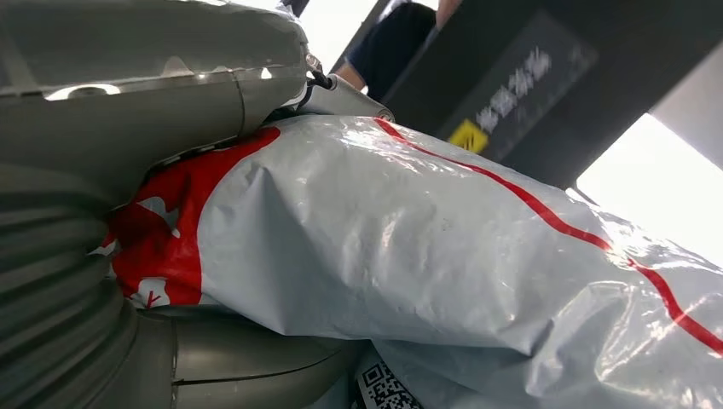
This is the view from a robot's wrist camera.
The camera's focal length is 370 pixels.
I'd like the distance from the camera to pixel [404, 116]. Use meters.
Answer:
0.269 meters
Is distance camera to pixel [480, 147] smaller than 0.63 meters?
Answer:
yes
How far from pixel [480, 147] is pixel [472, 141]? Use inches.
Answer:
0.3 inches
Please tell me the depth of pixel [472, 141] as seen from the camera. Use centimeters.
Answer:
25.6 centimeters
